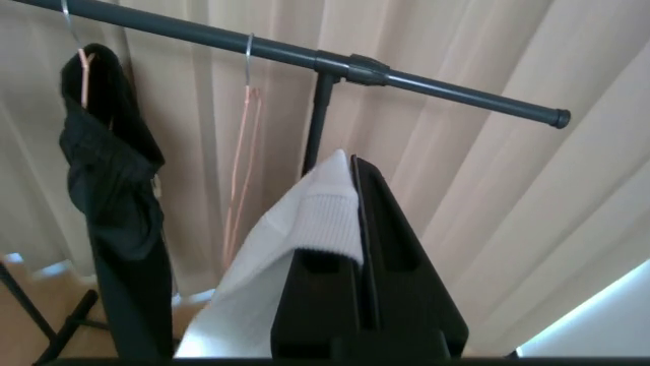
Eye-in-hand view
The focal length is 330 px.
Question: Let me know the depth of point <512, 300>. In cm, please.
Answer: 114.7

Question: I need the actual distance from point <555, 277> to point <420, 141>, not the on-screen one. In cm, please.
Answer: 67.8

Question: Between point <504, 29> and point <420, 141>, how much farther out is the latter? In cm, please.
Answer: 18.2

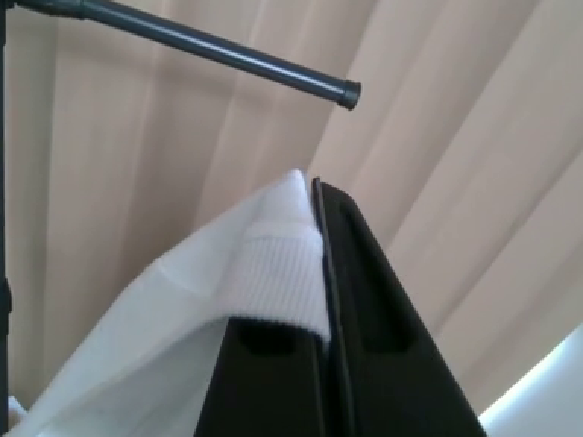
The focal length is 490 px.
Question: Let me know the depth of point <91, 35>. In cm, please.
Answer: 65.6

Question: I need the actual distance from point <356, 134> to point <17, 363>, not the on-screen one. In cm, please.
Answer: 87.4

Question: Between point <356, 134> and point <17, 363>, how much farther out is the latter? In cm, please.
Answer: 30.1

